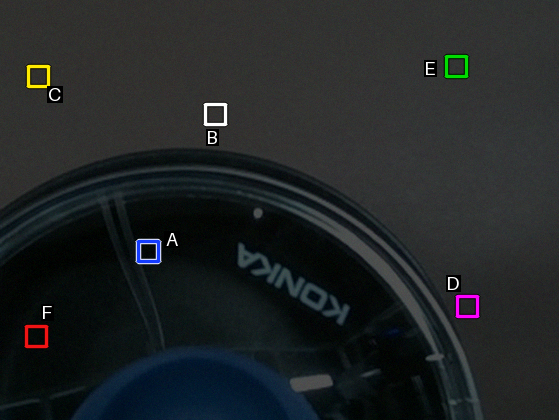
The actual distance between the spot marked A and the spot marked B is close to 0.097 metres.
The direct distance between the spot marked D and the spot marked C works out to 0.203 metres.
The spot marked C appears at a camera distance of 0.273 metres.
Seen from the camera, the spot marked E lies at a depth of 0.300 metres.
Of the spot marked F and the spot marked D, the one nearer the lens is the spot marked F.
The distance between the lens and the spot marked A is 0.200 metres.
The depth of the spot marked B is 0.281 metres.
